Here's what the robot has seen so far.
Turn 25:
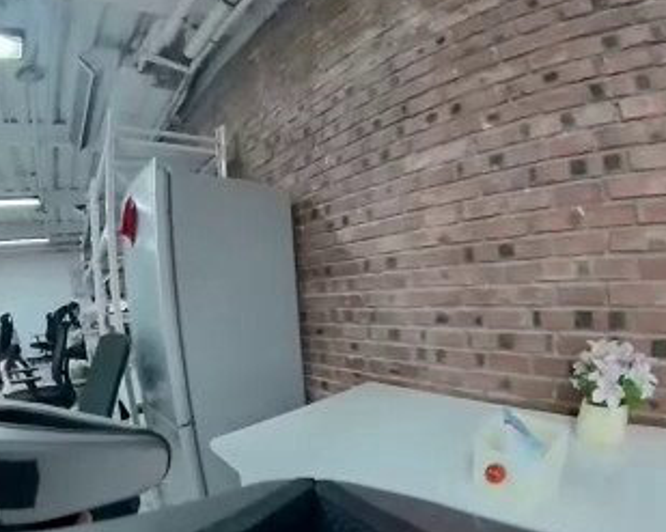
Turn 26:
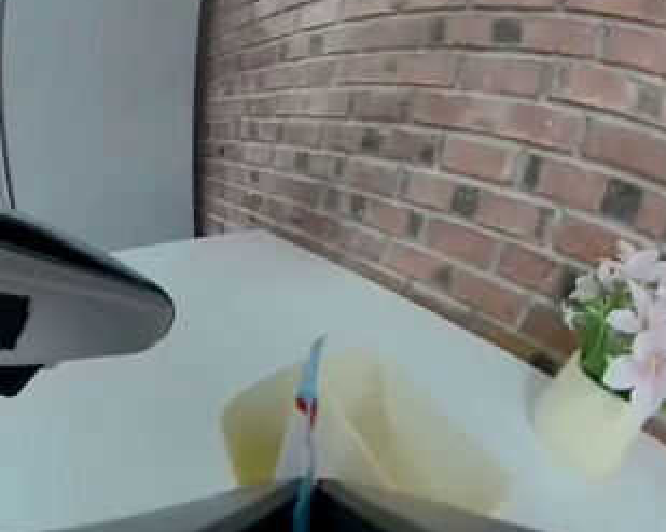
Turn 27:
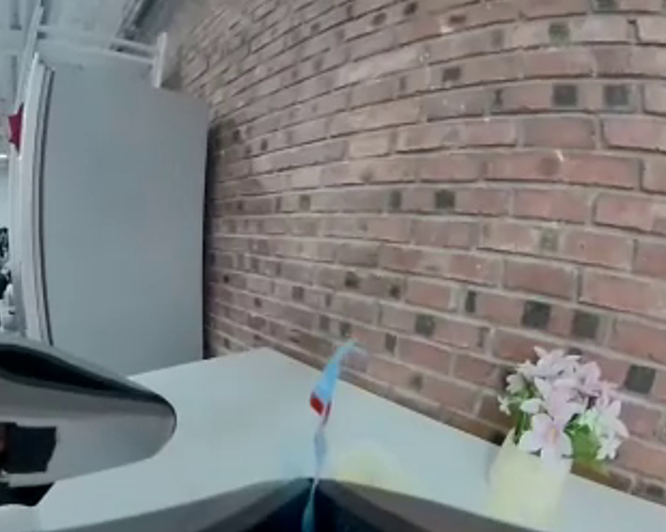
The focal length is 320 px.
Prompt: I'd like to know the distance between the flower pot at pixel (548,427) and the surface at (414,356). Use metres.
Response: The surface at (414,356) lies at a distance from the flower pot at pixel (548,427) of about 0.318 m.

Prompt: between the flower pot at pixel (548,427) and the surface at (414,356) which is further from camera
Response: Between the flower pot at pixel (548,427) and the surface at (414,356), the greater distance from the camera belongs to the surface at (414,356).

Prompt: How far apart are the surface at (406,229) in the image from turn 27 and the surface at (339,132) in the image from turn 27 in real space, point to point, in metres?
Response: The estimated distance from the surface at (339,132) in the image from turn 27 to the surface at (406,229) in the image from turn 27 is 0.280 m.

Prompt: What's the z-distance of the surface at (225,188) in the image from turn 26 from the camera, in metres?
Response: The z-distance from the camera to the surface at (225,188) in the image from turn 26 is 0.896 m.

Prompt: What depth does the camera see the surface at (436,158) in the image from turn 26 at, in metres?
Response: The estimated depth of the surface at (436,158) in the image from turn 26 from the camera is 0.459 m.

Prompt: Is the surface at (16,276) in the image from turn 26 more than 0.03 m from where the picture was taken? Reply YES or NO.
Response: YES

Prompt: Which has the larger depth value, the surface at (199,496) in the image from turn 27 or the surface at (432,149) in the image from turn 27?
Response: Measured from the camera, the farther of the surface at (199,496) in the image from turn 27 and the surface at (432,149) in the image from turn 27 is the surface at (432,149) in the image from turn 27.

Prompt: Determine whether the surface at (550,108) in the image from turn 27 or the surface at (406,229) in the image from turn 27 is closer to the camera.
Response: For the surface at (550,108) in the image from turn 27 versus the surface at (406,229) in the image from turn 27, closer to the camera is the surface at (550,108) in the image from turn 27.

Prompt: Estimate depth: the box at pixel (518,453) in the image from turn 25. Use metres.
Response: The picture puts the box at pixel (518,453) in the image from turn 25 at a depth of 0.366 m.

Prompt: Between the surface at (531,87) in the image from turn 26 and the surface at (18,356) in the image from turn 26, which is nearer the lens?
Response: Looking at the surface at (18,356) in the image from turn 26 and the surface at (531,87) in the image from turn 26, the camera sits closer to the surface at (18,356) in the image from turn 26.

